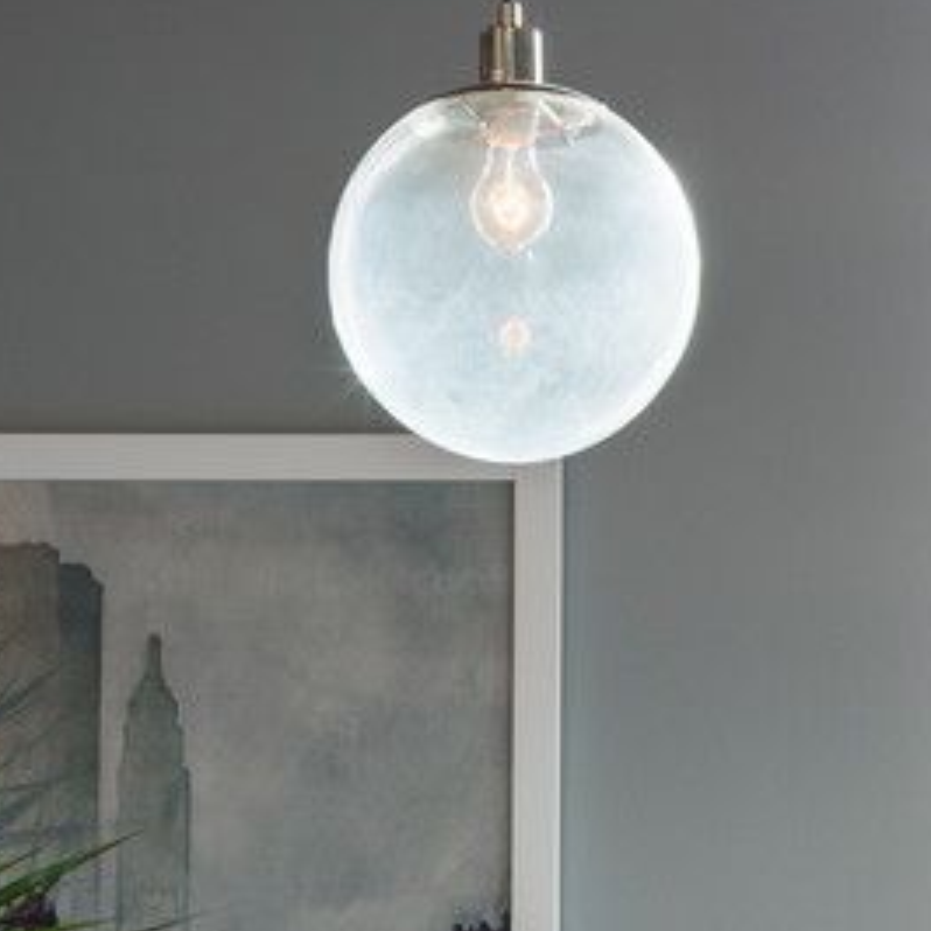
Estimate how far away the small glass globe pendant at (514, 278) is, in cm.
220.1
